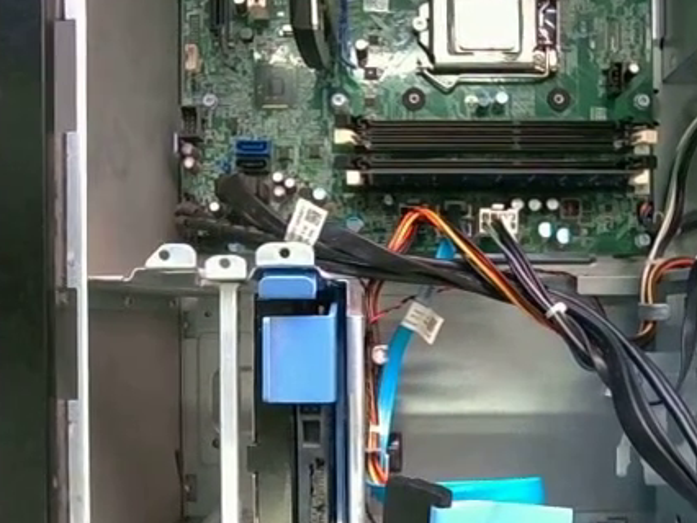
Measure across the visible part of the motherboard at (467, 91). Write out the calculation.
Real span ~ 24.4 cm
Endpoints: (182, 91), (653, 91)
Apparent span = 653 - 182 = 471 px
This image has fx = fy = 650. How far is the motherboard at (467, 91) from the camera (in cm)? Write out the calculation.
Depth = focal length * real span / apparent span = 650 * 24.4 / 471 = 33.7 cm
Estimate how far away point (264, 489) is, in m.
0.20
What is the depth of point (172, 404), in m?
0.33
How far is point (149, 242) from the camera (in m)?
0.29
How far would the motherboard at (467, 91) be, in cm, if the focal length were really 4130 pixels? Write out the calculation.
Depth = focal length * real span / apparent span = 4130 * 24.4 / 471 = 214.0 cm
